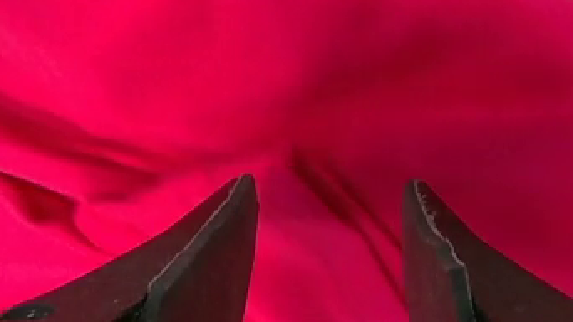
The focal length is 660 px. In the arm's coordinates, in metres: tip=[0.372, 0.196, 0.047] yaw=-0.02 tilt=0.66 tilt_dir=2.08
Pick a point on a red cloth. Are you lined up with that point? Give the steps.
Red cloth: at (62, 46)
Where the gripper would land if it went straight down: (359, 164)
Offset right in the image ≈ -0.092 m
Offset up in the image ≈ 0.023 m
Image right, in the arm's axes = (cos(yaw), sin(yaw)) = (cos(-0.02), sin(-0.02)) = (1.000, -0.020)
Image up, in the arm's axes = (-sin(yaw), cos(yaw)) = (0.020, 1.000)
Move = offset right · image right + offset up · image up = -0.092 · (1.000, -0.020) + 0.023 · (0.020, 1.000) = (-0.092, 0.025) m
Target = tip + move = (0.372, 0.196) + (-0.092, 0.025) = (0.280, 0.221) m
Distance to move = √((-0.092)² + 0.025²) = 0.095 m
Lined up (within 0.02 m)? 0.095 ≥ 0.02, so no
